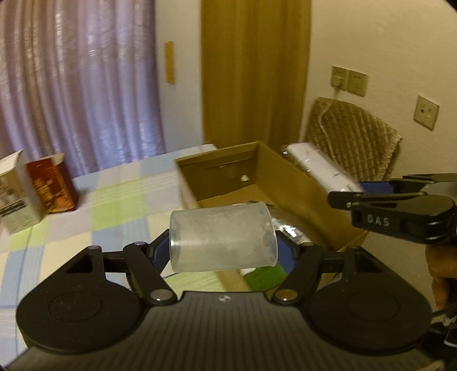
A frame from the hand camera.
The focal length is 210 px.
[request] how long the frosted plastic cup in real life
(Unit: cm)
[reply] 6.6
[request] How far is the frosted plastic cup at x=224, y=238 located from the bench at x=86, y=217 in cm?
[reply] 48.7
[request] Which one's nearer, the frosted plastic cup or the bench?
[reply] frosted plastic cup
